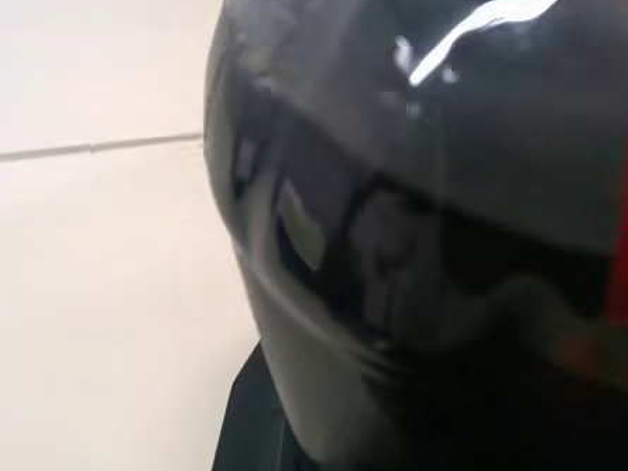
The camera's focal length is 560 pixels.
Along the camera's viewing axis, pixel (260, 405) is 2.9 inches out.
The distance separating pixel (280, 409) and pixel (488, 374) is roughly 1.3 inches.
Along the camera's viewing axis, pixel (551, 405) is 3.3 inches out.
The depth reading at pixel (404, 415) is 3.3 inches.
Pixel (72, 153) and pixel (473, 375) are 8.0 inches apart.
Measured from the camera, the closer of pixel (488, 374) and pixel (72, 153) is pixel (488, 374).
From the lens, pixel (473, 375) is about 3.3 inches away.
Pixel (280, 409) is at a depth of 2.9 inches.
